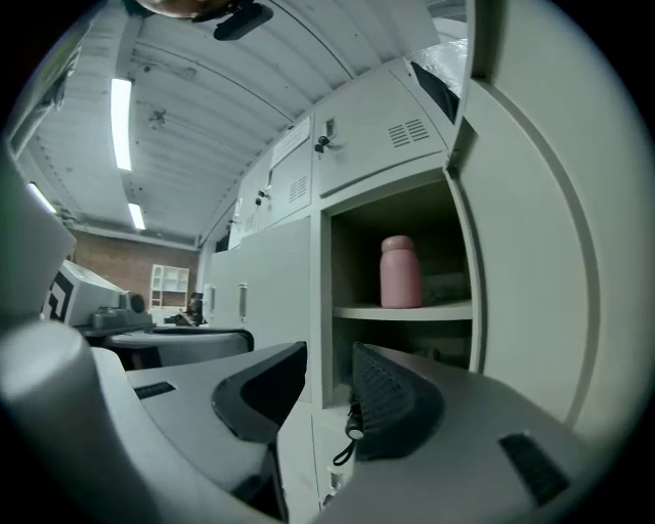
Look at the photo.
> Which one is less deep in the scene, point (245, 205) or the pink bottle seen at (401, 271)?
the pink bottle seen at (401, 271)
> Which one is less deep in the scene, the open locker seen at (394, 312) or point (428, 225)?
the open locker seen at (394, 312)
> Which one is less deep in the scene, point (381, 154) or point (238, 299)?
point (381, 154)
